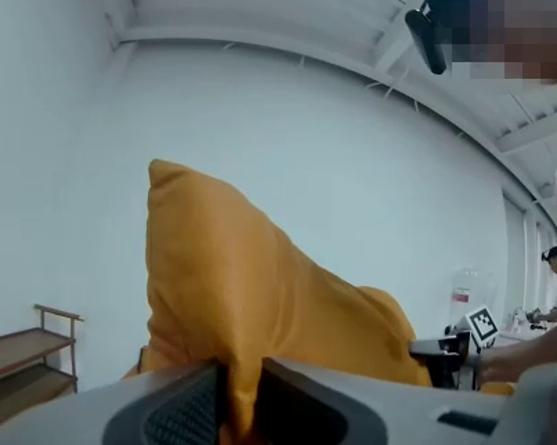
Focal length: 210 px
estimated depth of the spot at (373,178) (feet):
4.8
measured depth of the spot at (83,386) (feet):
2.1
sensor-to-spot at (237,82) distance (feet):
4.5
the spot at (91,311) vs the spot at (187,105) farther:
spot at (187,105)
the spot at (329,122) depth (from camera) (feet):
4.8
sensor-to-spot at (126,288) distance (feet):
2.9
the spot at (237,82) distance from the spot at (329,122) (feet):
2.3
